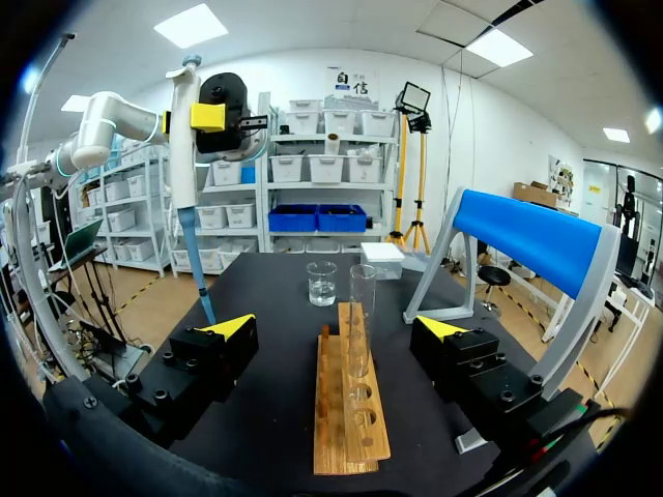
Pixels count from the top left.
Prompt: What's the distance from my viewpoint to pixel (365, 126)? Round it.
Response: 168 centimeters.

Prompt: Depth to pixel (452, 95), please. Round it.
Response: 201 centimeters.

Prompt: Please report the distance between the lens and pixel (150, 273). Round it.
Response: 197 centimeters.

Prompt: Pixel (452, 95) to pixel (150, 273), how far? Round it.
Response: 438 centimeters.

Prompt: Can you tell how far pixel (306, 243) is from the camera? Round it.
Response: 217 centimeters.

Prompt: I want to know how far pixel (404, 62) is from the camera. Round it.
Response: 188 centimeters.

